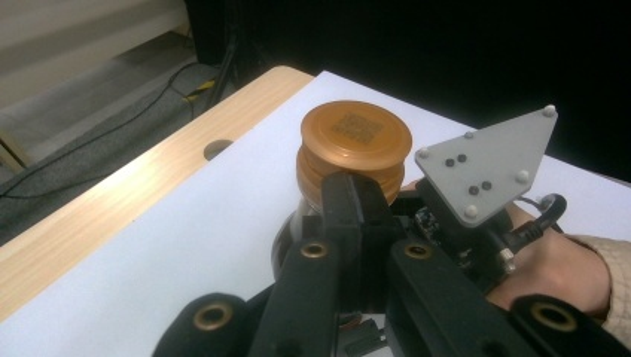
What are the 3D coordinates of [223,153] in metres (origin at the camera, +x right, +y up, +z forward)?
(-0.125, 0.034, 0.439)

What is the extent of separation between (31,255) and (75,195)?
1046mm

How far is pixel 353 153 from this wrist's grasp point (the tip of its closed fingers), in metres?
0.017

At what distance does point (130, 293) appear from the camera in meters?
0.309

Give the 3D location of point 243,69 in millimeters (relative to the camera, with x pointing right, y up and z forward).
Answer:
(-339, 514, 1510)

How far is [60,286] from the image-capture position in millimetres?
309

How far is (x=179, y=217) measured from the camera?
36.8cm

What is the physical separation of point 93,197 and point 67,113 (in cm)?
142.8

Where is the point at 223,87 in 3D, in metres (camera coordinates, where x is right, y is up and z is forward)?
(-0.416, 0.416, 1.462)

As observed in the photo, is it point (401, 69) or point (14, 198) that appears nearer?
point (401, 69)

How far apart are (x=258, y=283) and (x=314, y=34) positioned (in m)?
0.962

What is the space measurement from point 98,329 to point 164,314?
55 mm

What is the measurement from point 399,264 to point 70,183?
4.984 feet

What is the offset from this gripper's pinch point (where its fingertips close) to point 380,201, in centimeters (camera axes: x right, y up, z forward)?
(0.9, 0.1, -2.2)

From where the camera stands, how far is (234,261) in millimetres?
338

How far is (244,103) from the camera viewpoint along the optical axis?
549 millimetres

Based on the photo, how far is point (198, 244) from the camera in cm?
34.8

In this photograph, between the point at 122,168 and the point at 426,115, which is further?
the point at 426,115

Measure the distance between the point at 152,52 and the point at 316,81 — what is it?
1.719 m

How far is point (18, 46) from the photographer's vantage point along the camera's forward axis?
43.14 inches

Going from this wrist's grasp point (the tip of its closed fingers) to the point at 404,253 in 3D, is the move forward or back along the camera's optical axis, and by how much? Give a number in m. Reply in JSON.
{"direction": "back", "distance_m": 0.043}

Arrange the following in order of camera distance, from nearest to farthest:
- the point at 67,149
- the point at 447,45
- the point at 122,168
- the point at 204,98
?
the point at 122,168, the point at 447,45, the point at 67,149, the point at 204,98

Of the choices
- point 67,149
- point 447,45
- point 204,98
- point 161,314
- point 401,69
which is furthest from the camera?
point 204,98

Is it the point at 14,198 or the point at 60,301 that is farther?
the point at 14,198

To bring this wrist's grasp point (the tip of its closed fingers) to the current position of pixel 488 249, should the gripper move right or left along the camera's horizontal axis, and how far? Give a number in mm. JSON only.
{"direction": "right", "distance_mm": 80}

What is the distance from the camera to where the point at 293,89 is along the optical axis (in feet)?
1.910

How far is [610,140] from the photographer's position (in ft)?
2.457
